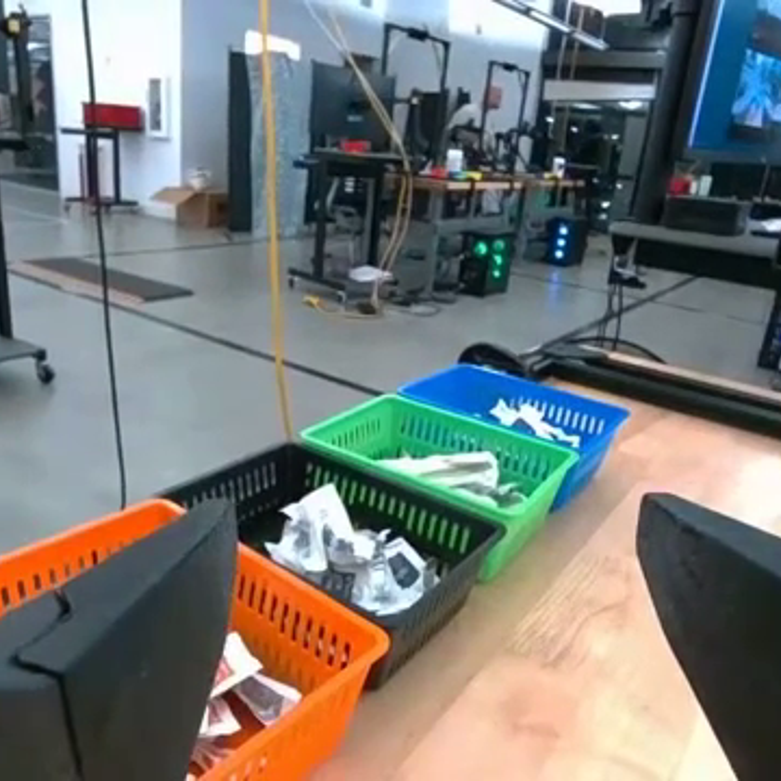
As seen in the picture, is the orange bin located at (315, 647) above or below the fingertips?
below

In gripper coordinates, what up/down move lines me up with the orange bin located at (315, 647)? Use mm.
down by 141 millimetres

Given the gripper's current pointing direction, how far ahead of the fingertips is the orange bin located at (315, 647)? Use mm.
roughly 141 millimetres

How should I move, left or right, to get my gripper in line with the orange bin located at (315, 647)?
left

